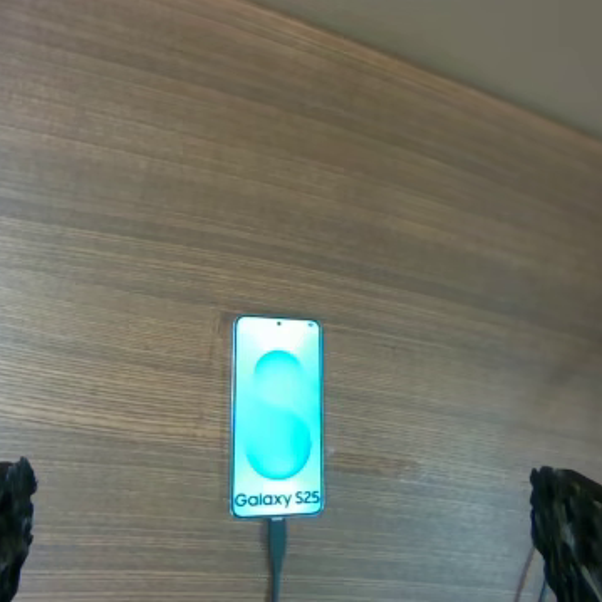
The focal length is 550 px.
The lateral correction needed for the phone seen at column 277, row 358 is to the left.
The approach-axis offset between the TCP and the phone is 28 centimeters.
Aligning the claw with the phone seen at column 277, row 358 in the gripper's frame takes 1 centimeter to the left and 15 centimeters down.
